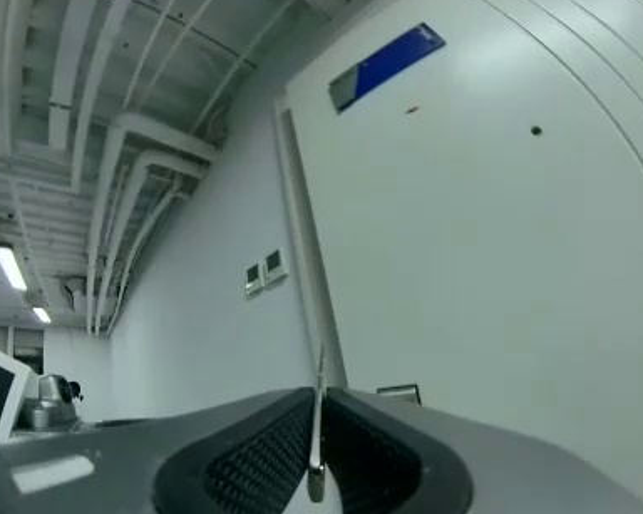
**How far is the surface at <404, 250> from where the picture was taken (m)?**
0.396 m

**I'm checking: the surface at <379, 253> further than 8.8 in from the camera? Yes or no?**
Yes

